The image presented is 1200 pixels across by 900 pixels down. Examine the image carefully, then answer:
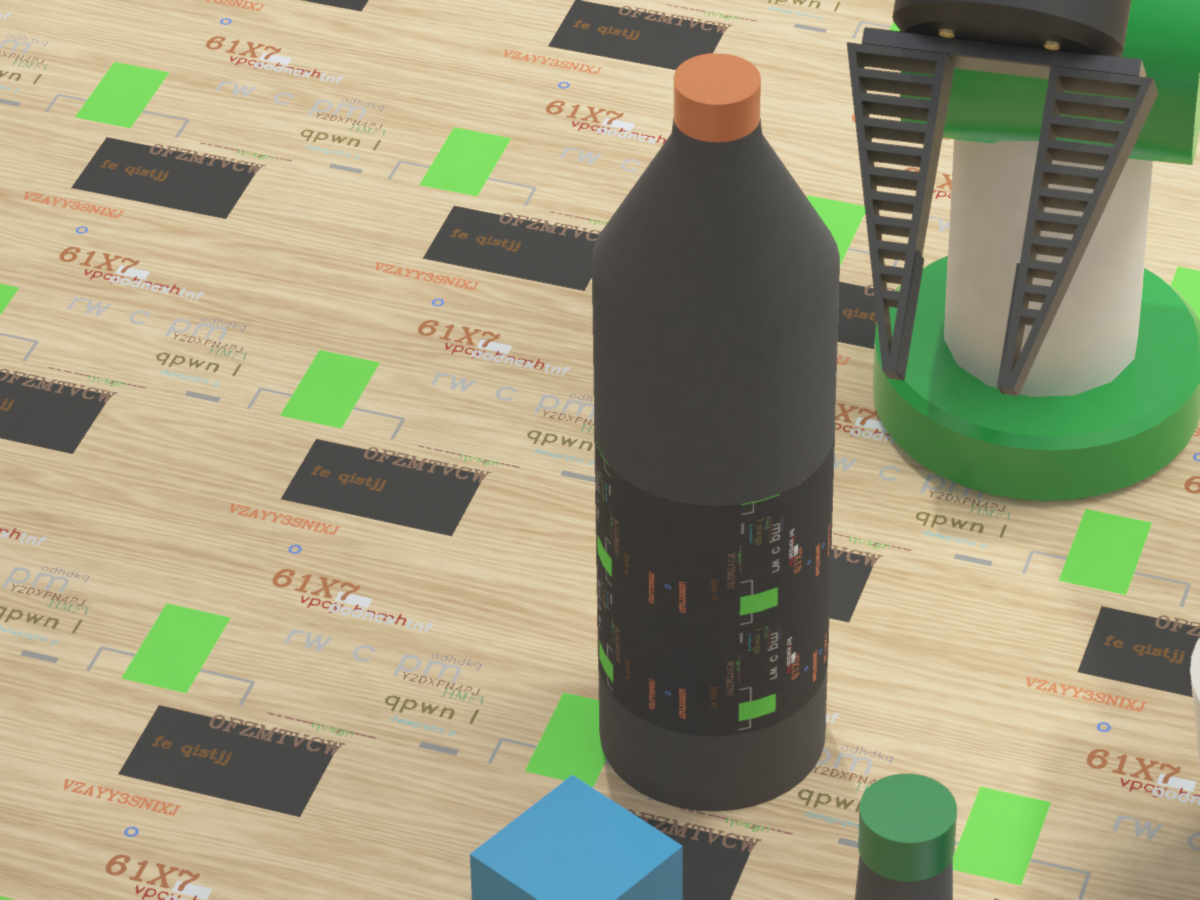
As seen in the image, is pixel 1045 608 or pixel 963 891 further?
pixel 1045 608

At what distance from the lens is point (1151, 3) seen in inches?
65.63

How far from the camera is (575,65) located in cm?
203.9

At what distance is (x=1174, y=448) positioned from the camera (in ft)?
5.942

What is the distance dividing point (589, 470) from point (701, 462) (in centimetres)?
26.8

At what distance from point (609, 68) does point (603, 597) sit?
0.463m

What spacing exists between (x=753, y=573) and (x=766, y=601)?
0.017m

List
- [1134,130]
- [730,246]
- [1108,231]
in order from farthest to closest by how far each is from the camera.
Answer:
[1108,231]
[730,246]
[1134,130]

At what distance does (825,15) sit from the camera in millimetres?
2067

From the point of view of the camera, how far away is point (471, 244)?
1937 mm

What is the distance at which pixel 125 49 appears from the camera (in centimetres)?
205.3

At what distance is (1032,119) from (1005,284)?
93 mm

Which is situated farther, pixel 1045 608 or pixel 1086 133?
pixel 1045 608

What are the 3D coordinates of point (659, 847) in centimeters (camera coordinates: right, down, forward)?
(2.1, 14.3, 157.9)

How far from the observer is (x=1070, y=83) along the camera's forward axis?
140.0cm

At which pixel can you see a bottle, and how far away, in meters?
(714, 458), 1.553 meters

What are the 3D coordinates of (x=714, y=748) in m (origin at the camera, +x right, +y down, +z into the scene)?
(0.043, 0.112, 1.647)

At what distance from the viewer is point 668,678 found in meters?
1.628
